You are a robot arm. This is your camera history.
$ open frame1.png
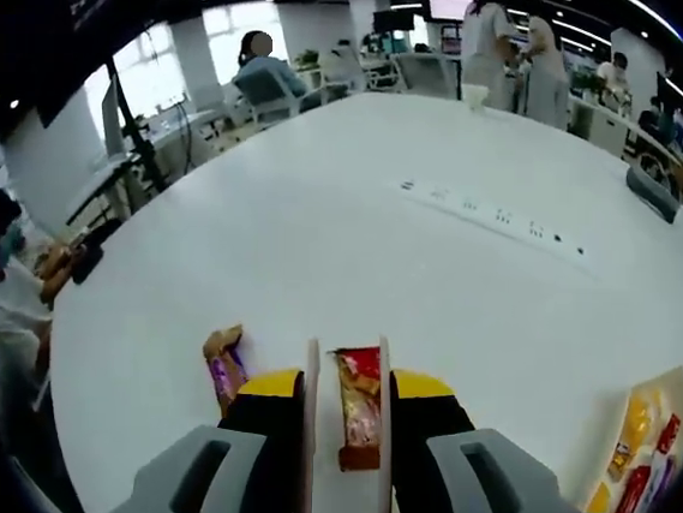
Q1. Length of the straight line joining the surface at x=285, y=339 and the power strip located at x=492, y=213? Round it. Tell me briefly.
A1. roughly 0.25 m

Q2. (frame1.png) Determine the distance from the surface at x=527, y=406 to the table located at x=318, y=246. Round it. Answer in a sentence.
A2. It comes to 0.23 m.

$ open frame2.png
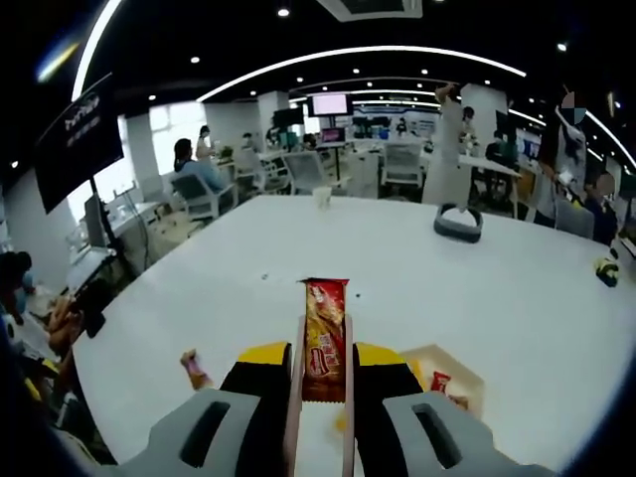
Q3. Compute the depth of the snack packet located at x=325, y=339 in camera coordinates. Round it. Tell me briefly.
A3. About 0.11 m.

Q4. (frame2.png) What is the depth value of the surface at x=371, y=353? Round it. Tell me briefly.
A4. Looks like 0.09 m.

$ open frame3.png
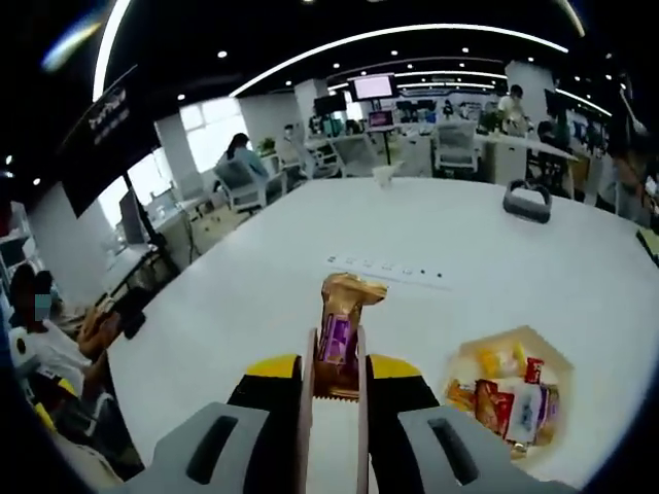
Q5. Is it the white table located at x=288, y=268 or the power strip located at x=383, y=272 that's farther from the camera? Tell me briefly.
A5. Farther: the white table

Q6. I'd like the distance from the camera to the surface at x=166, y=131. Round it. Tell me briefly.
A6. Close to 2.95 m.

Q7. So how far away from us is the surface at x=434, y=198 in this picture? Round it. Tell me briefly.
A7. 0.65 m or so.

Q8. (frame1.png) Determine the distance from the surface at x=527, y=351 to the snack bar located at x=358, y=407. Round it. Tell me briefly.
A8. roughly 0.13 m

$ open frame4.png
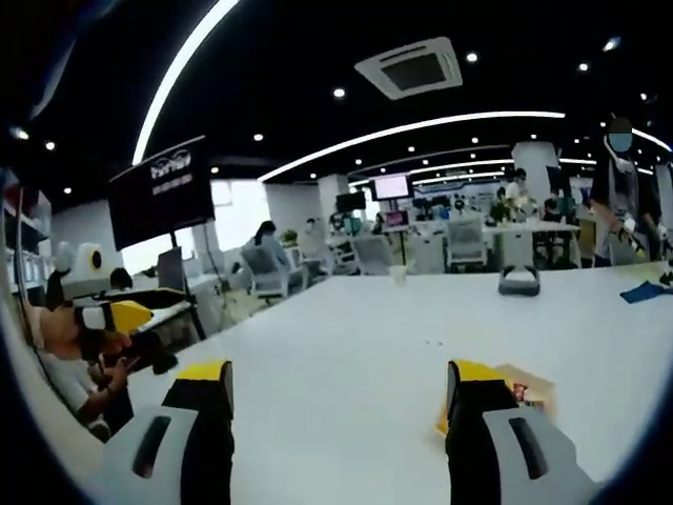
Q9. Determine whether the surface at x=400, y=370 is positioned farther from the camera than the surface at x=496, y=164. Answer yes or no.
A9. No.

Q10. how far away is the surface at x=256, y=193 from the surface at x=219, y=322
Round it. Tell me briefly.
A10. 3.75 m or so.

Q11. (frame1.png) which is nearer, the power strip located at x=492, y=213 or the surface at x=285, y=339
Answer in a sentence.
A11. It looks like the surface at x=285, y=339 is nearer.

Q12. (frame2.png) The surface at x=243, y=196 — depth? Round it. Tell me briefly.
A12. Looks like 2.25 m.

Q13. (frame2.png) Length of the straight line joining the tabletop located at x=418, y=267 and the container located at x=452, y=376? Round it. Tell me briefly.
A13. About 0.30 m, straight-line.

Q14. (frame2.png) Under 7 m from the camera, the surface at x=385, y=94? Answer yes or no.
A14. Yes.

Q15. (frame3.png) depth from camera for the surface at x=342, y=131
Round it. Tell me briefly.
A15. Somewhere near 3.40 m.

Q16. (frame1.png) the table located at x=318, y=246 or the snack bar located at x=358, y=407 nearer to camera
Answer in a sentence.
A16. The snack bar is closer to the camera.

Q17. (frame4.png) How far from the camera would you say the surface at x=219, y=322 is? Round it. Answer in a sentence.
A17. It's roughly 2.73 m from the lens.

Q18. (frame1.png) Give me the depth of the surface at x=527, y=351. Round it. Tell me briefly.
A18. Maybe 0.14 m.

